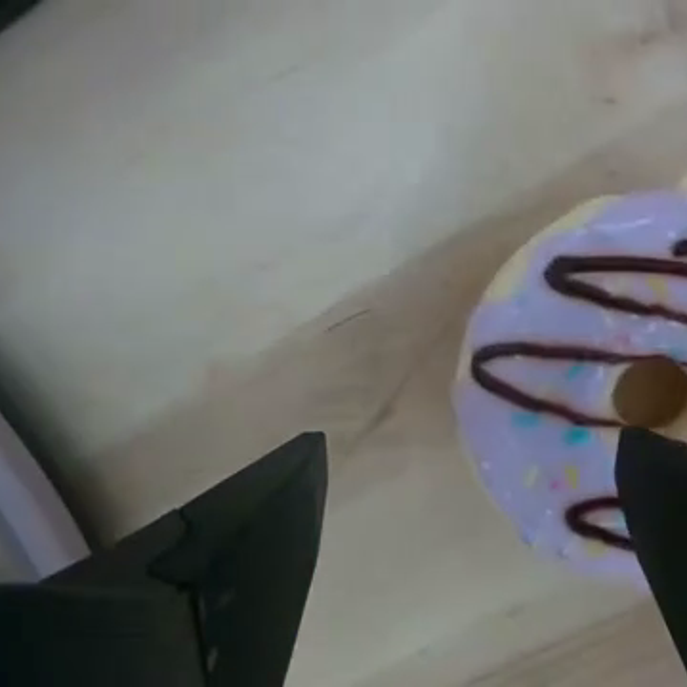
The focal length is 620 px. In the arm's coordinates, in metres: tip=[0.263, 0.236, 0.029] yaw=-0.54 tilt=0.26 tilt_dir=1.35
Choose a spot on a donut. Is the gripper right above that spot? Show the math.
Donut: pixel (668, 321)
Where the gripper would land: (480, 442)
Error right in the picture ≈ 0.035 m
Error up in the picture ≈ 0.023 m
Picture right, in the arm's axes = (cos(yaw), sin(yaw)) = (cos(-0.54), sin(-0.54)) = (0.858, -0.514)
Picture up, in the arm's axes = (-sin(yaw), cos(yaw)) = (0.514, 0.858)
Move = error right * picture right + error up * picture up = 0.035 * (0.858, -0.514) + 0.023 * (0.514, 0.858) = (0.042, 0.002) m
New position = tip + move = (0.263, 0.236) + (0.042, 0.002) = (0.305, 0.238) m
Length of the move = sqrt(0.042^2 + 0.002^2) = 0.042 m
Lined up (within 0.02 m)? 0.042 >= 0.02, so no
